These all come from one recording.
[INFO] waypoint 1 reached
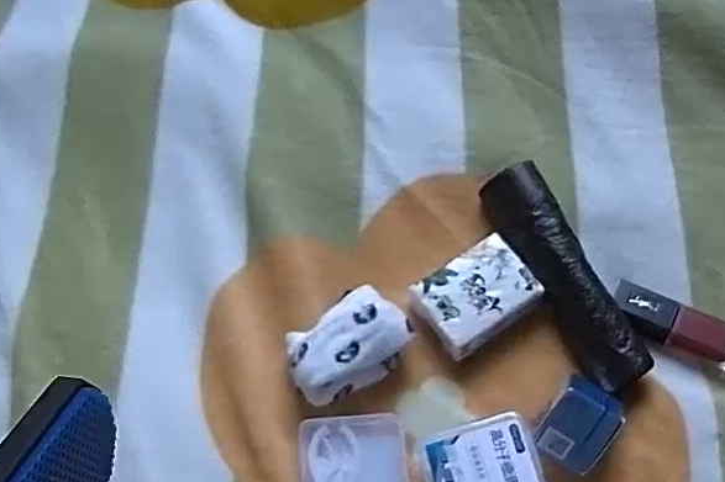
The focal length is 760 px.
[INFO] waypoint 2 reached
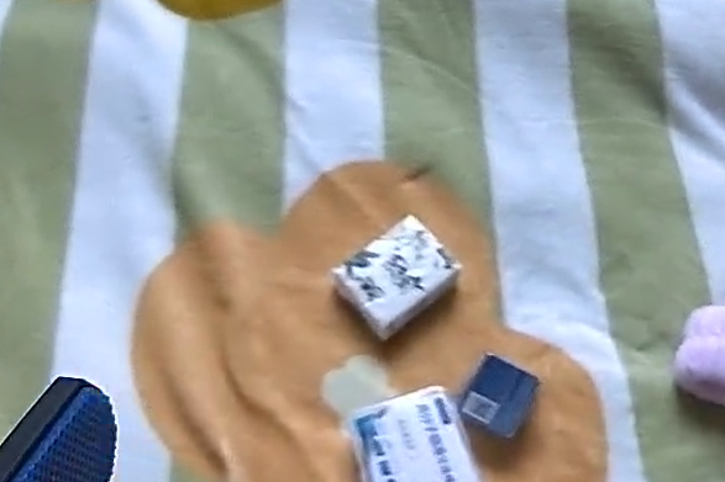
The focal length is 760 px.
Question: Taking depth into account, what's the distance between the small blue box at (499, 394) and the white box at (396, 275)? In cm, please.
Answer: Approximately 9.4 centimeters

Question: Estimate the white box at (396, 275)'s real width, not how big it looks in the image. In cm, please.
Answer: Approximately 6.6 centimeters

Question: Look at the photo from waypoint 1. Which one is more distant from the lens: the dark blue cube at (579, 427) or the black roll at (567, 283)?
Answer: The black roll

